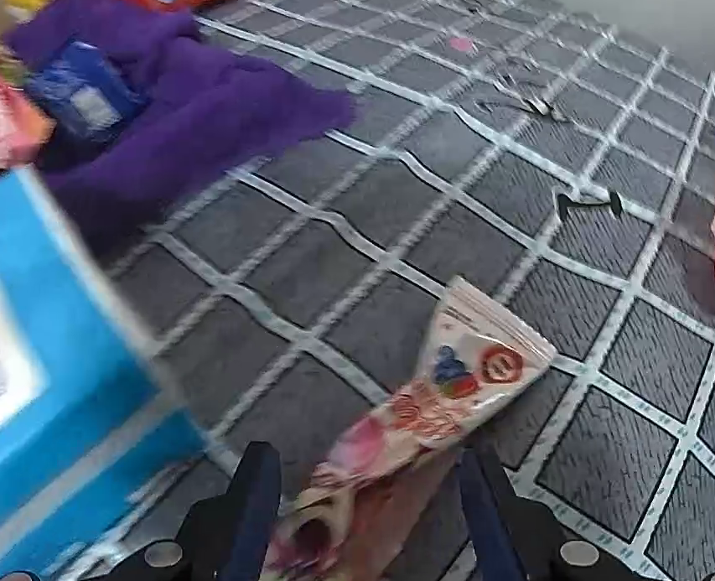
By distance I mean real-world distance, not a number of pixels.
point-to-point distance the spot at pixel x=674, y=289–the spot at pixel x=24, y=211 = 20.9 centimetres.
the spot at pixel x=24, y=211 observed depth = 11.2 centimetres.
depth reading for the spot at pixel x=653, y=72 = 26.3 centimetres.
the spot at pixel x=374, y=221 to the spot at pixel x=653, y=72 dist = 22.6 centimetres.
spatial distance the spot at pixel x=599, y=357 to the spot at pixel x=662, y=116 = 17.0 centimetres.
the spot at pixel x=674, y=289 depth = 16.3 centimetres.
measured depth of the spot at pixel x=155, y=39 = 21.0 centimetres.
